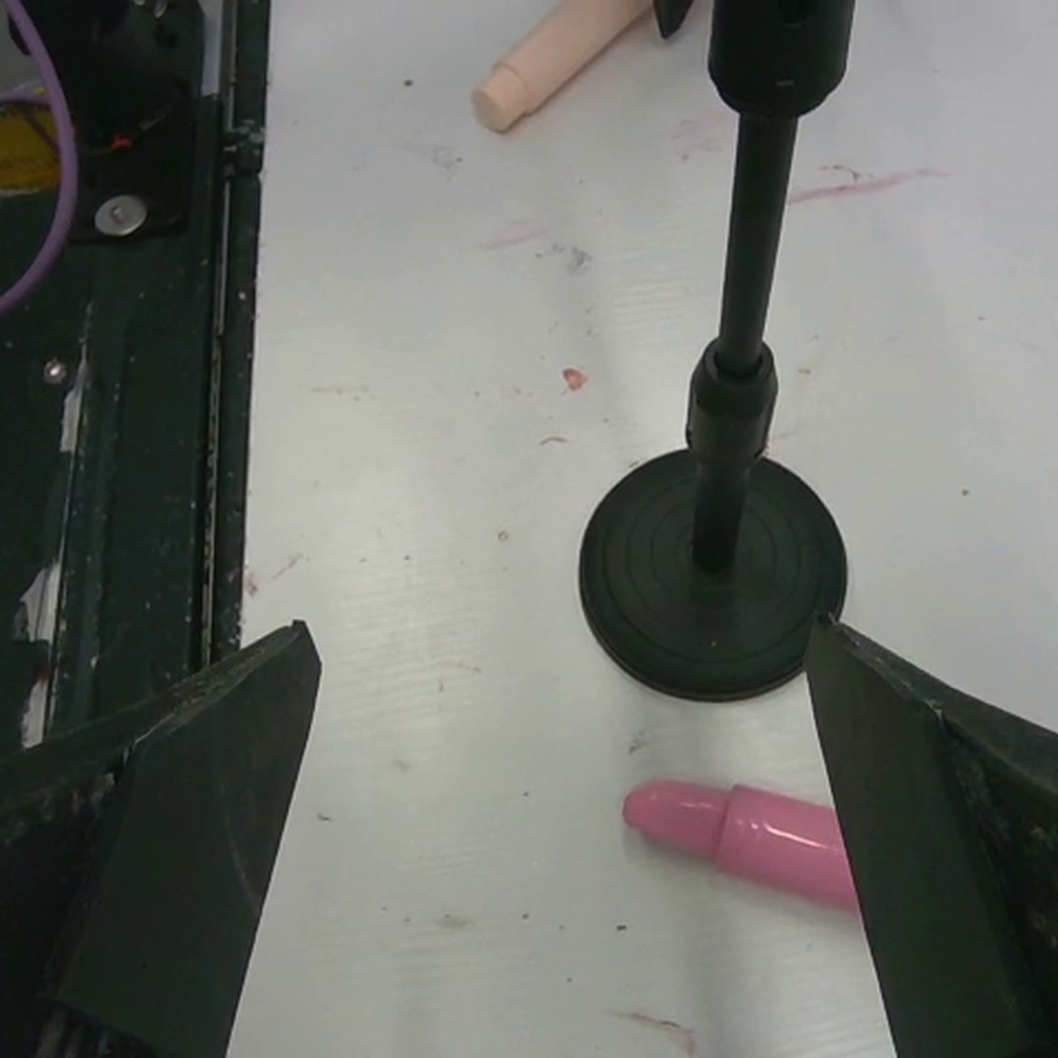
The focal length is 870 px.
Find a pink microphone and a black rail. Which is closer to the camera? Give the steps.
Pink microphone: pixel (746, 832), depth ≈ 29.4 cm
Black rail: pixel (146, 329), depth ≈ 44.7 cm
Depths: 29.4 < 44.7
Closer: pink microphone
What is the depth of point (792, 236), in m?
0.438
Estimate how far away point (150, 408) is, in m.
0.425
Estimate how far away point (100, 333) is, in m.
0.446
